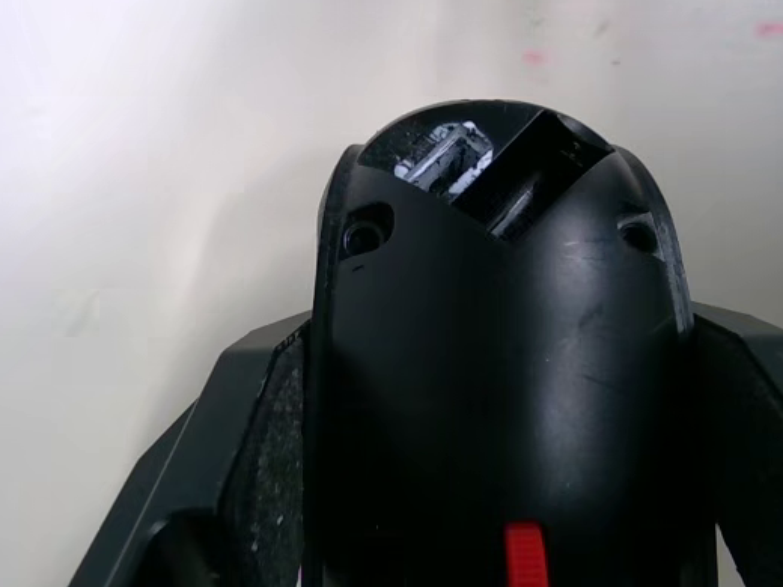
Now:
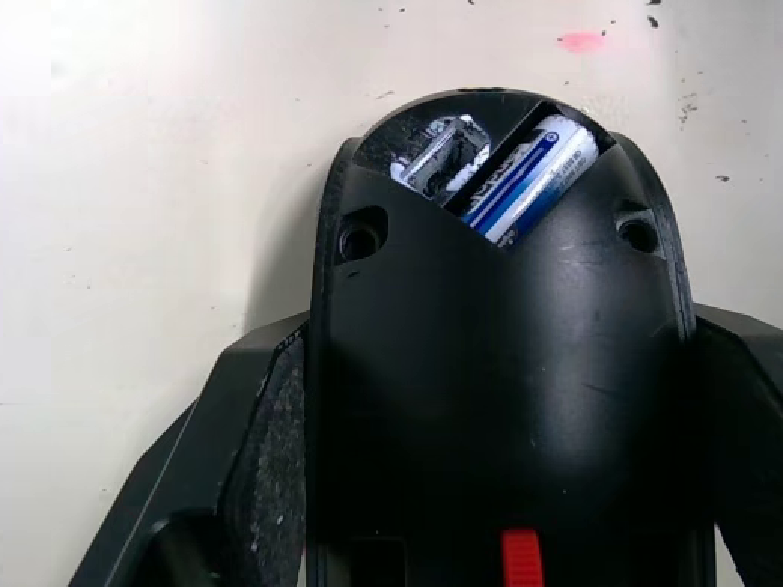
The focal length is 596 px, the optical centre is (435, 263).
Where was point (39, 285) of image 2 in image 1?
[197, 74]
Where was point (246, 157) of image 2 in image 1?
[323, 23]
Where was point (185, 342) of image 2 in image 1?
[277, 107]
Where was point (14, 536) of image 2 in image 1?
[173, 185]
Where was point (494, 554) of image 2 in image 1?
on the gripper
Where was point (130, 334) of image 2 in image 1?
[246, 101]
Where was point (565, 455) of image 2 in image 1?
moved
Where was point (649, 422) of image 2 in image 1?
on the gripper
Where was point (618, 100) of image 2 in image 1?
[547, 14]
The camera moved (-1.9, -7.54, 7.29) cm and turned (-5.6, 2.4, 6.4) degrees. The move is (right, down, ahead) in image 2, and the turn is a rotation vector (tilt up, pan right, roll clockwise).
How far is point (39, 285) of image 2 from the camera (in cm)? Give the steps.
In image 1: (197, 74)
Lens distortion: small
Corrected for the turn = (197, 74) rotated by (5.6, -2.4, -6.4) degrees = (134, 35)
Disparity in y = 35 − 285 = -250 px
Pixels from centre = 35 − 263 = -228 px
Depth = (focal length × move down − pixels from centre × move ahead) / disparity = (596 × (-7.54) − (-228) × 7.29) / (-250) = (-4493.84 − (-1662.12)) / (-250) = -2831.72 / (-250) = 11.3 cm
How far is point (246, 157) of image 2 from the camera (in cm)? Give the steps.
In image 1: (323, 23)
Lens distortion: small
Corrected for the turn = (323, 23) rotated by (5.6, -2.4, -6.4) degrees = (260, -34)
Disparity in y = -34 − 157 = -191 px
Pixels from centre = -34 − 263 = -297 px
Depth = (focal length × move down − pixels from centre × move ahead) / disparity = (596 × (-7.54) − (-297) × 7.29) / (-191) = (-4493.84 − (-2165.13)) / (-191) = -2328.71 / (-191) = 12.2 cm
